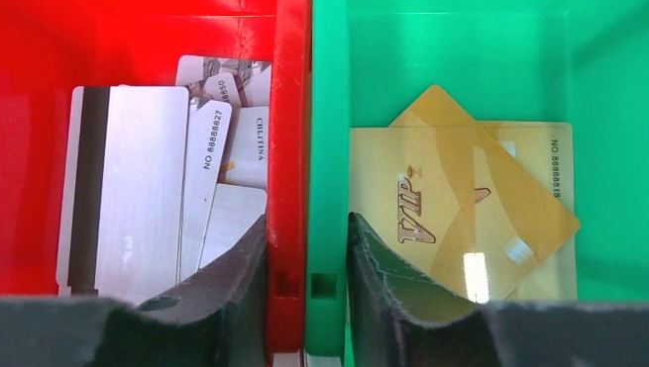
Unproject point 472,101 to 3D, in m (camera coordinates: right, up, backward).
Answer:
(0.066, 0.037, -0.193)

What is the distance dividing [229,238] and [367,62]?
0.324ft

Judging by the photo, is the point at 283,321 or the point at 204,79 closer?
the point at 283,321

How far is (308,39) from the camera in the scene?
4.71 inches

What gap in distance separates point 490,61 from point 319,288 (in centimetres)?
13.9

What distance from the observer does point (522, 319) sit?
3.4 centimetres

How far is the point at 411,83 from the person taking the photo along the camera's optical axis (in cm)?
19.3

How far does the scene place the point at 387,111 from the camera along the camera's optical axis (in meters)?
0.191

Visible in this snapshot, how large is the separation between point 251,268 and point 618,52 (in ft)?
0.499

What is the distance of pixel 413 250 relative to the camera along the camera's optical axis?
0.594 ft

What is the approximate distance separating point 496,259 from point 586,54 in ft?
0.299

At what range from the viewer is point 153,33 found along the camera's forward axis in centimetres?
19.8

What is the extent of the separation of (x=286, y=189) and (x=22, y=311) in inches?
3.30

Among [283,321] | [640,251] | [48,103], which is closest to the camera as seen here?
[283,321]

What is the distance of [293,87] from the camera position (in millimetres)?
118

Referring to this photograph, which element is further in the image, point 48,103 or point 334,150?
point 48,103

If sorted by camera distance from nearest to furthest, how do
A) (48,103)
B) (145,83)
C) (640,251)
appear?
(640,251), (48,103), (145,83)

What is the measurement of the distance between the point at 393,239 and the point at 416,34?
9.4cm

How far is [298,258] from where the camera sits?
0.114 m

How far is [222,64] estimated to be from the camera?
19.3 centimetres

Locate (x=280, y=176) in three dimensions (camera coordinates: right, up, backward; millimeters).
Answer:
(-12, 2, -116)

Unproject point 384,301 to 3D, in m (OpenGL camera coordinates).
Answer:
(0.011, -0.021, -0.076)

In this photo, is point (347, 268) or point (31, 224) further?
point (31, 224)
